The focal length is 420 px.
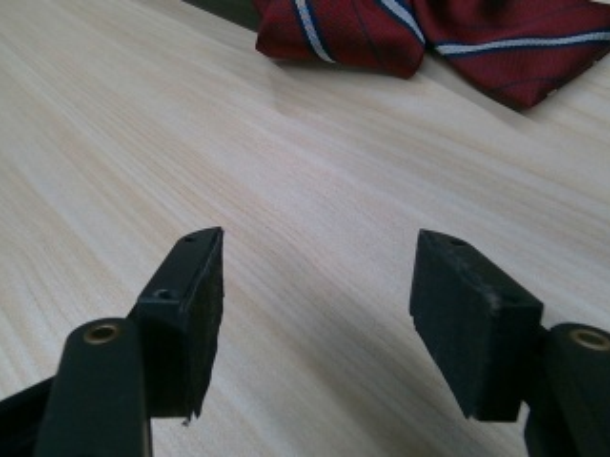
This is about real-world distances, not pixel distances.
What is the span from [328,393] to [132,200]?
0.350 feet

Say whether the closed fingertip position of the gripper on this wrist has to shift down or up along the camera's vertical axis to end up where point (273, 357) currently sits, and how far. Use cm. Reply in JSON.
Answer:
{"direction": "down", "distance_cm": 3.2}

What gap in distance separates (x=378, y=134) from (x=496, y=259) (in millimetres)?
62

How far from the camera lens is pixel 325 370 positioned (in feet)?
0.409

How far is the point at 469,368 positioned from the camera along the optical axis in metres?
0.075

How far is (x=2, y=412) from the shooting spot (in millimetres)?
57

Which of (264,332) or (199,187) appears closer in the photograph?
(264,332)

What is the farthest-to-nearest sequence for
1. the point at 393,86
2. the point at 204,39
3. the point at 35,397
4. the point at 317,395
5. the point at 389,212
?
the point at 204,39, the point at 393,86, the point at 389,212, the point at 317,395, the point at 35,397

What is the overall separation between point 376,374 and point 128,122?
0.150m

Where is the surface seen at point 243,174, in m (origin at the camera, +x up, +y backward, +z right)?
(0.021, -0.161, -0.025)

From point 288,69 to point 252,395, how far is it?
0.134 m

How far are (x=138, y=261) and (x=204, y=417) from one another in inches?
2.45

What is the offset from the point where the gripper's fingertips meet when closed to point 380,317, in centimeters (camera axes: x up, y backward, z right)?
(-1.9, -1.6, 2.2)

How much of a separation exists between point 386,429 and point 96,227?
12.9 cm

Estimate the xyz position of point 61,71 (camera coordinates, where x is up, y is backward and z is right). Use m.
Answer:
(0.083, -0.209, -0.128)

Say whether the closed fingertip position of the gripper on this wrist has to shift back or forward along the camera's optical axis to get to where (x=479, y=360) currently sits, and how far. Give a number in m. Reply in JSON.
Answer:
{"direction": "back", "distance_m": 0.040}

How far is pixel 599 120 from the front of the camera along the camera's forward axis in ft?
0.480

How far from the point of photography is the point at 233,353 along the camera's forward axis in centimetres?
13.1

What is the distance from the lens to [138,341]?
0.062 metres

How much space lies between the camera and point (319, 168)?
0.157 m

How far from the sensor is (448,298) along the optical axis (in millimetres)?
82

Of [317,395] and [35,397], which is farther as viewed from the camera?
[317,395]

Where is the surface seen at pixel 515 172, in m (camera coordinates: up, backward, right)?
(0.019, -0.143, 0.070)

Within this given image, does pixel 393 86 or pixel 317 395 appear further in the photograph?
pixel 393 86

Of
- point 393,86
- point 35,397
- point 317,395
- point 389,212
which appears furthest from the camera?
point 393,86

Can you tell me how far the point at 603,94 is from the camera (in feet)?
0.495

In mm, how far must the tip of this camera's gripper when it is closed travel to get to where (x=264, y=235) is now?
39
